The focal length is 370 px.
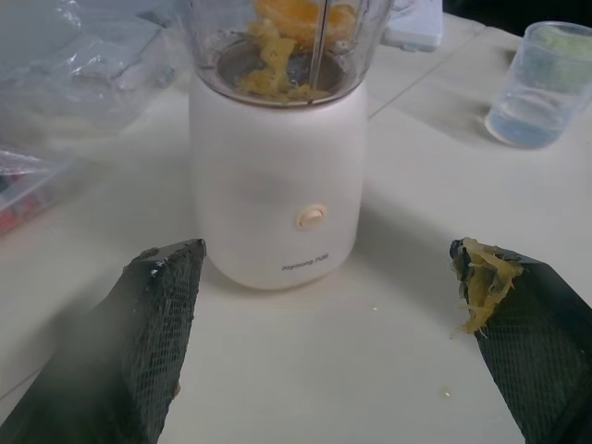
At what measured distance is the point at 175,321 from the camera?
0.078 meters

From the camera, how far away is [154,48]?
0.470m

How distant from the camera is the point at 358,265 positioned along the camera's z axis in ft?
1.029

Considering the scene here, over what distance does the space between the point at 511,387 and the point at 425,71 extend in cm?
56.1

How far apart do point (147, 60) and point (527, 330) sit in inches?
20.01

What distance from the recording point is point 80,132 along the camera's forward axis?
0.405 meters

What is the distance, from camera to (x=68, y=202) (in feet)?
1.136

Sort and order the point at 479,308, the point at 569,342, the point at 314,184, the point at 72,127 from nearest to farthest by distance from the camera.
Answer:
the point at 569,342 → the point at 479,308 → the point at 314,184 → the point at 72,127

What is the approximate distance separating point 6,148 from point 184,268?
1.122ft

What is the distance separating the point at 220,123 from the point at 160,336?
16.1cm

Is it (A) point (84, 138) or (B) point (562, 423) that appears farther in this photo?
(A) point (84, 138)

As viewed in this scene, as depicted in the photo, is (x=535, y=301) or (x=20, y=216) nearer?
(x=535, y=301)

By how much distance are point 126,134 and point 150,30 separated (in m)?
0.165

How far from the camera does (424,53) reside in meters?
0.583

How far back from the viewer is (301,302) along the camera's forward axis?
0.946ft

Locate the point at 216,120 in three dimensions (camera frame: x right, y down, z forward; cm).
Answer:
(-4.5, -5.9, 20.9)

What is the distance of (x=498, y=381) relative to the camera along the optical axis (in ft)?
0.266

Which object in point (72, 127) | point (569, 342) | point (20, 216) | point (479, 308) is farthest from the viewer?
point (72, 127)

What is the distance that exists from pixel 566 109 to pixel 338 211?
1.114 ft

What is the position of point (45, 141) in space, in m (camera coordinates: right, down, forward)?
(-0.267, -0.086, 0.383)

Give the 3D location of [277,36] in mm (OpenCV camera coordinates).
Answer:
(-9, -92, 177)

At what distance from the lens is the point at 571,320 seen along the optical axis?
0.063 meters

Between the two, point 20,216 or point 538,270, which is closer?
point 538,270
